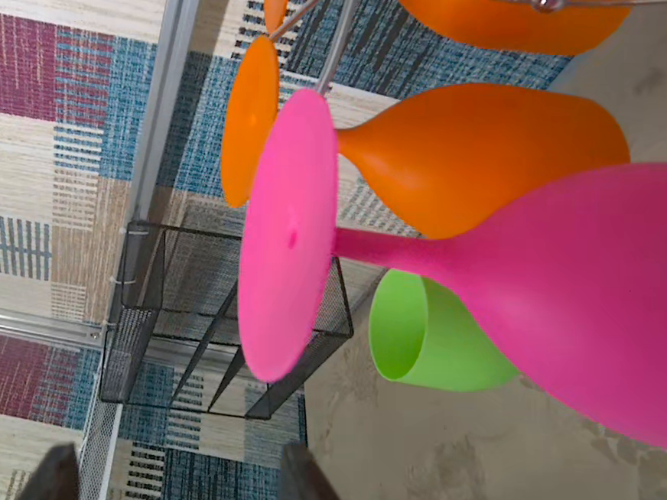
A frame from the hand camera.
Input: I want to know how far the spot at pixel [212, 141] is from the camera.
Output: 627 mm
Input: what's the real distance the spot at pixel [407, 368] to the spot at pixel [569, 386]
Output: 287 mm
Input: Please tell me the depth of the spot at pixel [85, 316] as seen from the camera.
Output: 910 mm
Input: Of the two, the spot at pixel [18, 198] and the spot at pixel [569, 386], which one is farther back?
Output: The spot at pixel [18, 198]
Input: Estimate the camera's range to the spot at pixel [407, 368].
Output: 456 mm
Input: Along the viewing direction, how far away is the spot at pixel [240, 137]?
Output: 242 mm
